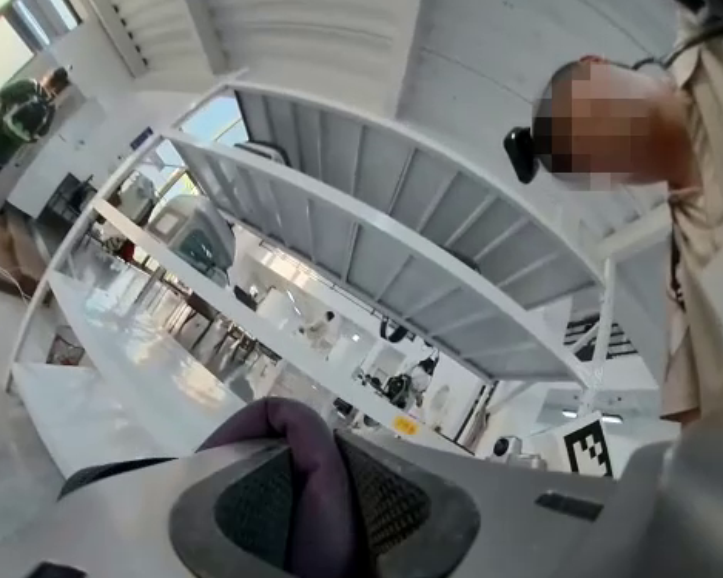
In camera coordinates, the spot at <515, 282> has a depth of 3.8 ft.
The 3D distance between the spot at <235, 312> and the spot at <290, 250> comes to 2.5 ft.
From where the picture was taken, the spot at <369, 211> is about 2.2 ft away.
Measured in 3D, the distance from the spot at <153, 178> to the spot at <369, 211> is 16.4 ft.
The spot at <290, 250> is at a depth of 4.0 ft.
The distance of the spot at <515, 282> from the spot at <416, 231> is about 1.9 ft.
